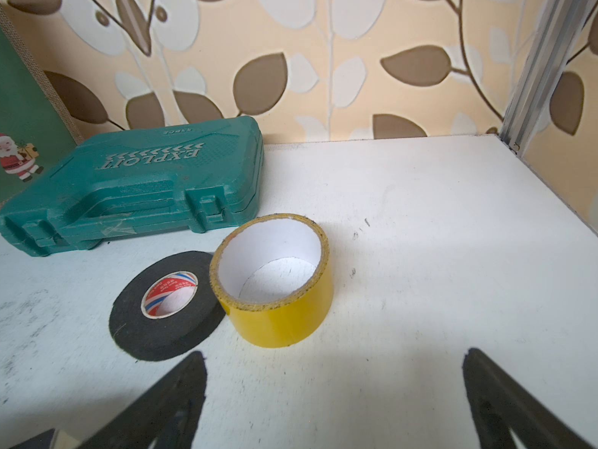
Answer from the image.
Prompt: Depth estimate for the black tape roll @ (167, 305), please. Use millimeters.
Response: The depth is 227 millimetres.

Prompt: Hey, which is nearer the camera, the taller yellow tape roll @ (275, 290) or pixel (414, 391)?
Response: Pixel (414, 391).

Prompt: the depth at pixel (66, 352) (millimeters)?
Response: Looks like 230 millimetres.

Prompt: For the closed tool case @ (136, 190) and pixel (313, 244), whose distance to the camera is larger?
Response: The closed tool case @ (136, 190) is the farther one.

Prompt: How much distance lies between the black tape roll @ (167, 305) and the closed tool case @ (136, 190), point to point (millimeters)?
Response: 150 millimetres

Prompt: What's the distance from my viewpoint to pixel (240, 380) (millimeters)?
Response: Estimated at 191 millimetres.

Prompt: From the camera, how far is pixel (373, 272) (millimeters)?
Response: Looks like 238 millimetres.

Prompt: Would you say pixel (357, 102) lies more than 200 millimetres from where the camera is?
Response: Yes.

